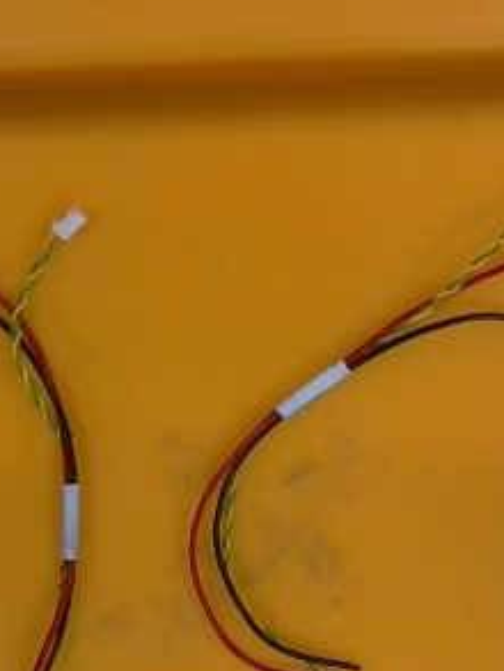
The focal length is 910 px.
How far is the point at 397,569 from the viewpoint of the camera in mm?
271

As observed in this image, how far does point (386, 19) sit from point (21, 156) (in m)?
0.111

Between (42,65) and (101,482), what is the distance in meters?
0.132

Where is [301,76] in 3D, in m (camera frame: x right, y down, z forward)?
(0.013, -0.067, 0.230)

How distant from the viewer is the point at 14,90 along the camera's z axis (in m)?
0.230

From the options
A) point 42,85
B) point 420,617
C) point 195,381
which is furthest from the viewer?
point 420,617

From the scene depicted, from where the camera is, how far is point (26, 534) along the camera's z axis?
0.266 meters

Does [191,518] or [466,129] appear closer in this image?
[466,129]

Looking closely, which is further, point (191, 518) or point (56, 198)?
point (191, 518)

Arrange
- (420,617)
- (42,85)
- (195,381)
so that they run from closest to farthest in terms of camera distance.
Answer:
(42,85), (195,381), (420,617)

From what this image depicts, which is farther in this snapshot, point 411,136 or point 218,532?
point 218,532

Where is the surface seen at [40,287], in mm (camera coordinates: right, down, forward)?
(-58, -13, 245)

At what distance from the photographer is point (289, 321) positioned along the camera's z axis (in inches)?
9.80

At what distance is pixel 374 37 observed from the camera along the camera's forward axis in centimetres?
16.8

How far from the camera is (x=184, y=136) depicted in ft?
0.770

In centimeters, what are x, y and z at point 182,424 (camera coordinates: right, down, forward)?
(-2.0, 2.5, 25.7)

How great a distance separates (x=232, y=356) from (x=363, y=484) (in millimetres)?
54

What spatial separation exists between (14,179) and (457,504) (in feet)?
0.507

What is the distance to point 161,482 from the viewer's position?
262mm

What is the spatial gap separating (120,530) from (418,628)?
3.71 inches

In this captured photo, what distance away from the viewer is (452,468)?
10.32 inches

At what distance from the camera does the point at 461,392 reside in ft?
0.839

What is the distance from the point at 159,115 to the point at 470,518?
145mm
